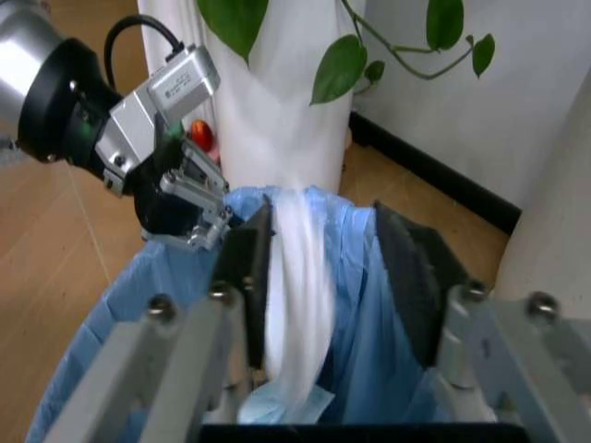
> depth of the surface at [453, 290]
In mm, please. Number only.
83
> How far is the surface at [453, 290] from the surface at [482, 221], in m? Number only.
0.858
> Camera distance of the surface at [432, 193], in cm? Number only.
88.1
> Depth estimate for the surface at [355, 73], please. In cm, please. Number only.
43.8
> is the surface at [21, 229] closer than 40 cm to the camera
no
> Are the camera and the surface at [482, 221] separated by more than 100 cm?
no
